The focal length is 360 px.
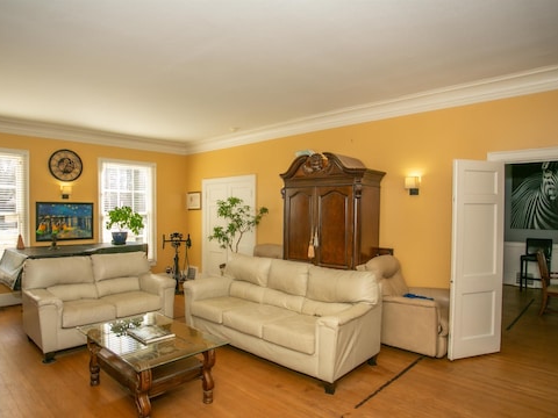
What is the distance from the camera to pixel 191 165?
7.67m

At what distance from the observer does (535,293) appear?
7183 mm

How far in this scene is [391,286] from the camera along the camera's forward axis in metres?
4.30

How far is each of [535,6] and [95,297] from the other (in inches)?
193

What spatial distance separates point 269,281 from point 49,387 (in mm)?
2381

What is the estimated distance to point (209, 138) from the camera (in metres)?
7.03

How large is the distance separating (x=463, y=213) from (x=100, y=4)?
3.73m

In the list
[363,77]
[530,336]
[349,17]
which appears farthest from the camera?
[530,336]

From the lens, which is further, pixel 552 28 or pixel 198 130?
pixel 198 130

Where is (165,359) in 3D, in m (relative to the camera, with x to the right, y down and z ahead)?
(-0.84, 1.11, 2.62)

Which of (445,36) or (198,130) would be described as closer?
(445,36)

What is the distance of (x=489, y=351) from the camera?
4.04 m

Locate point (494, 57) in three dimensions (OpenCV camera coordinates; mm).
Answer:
(1939, -1375, 3453)

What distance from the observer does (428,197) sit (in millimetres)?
4579

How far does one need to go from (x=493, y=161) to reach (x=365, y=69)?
1737mm

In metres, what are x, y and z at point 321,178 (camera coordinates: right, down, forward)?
(0.53, -0.40, 4.72)

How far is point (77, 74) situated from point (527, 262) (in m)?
8.50

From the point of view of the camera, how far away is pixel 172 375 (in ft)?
9.02

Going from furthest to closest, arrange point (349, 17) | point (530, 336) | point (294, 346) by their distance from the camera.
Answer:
point (530, 336) → point (294, 346) → point (349, 17)

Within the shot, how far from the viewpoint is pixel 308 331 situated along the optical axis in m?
3.25

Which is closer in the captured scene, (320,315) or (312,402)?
(312,402)

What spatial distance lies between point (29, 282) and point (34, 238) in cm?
217

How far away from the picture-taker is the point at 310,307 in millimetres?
3839
